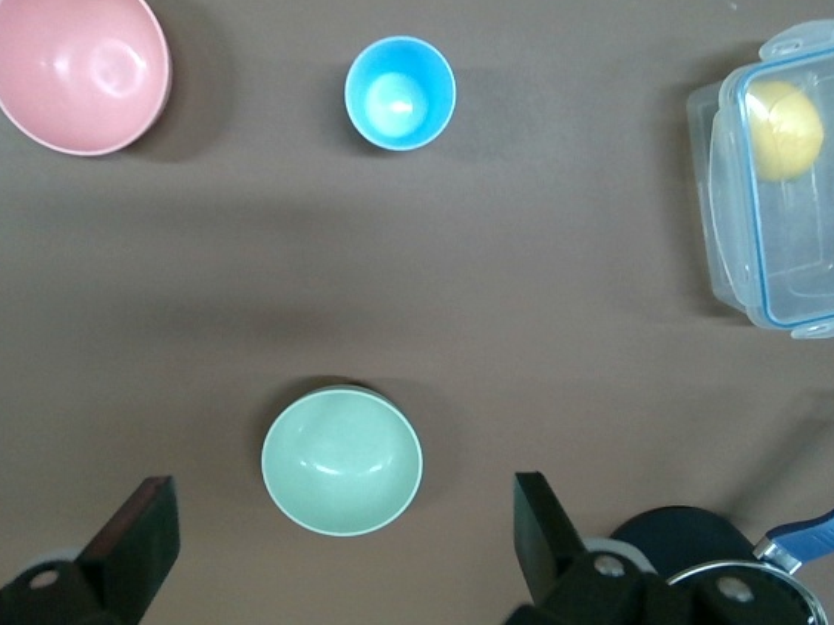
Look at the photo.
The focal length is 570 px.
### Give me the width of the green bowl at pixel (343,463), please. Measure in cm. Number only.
13.2

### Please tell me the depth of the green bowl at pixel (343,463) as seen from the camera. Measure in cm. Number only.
52.6

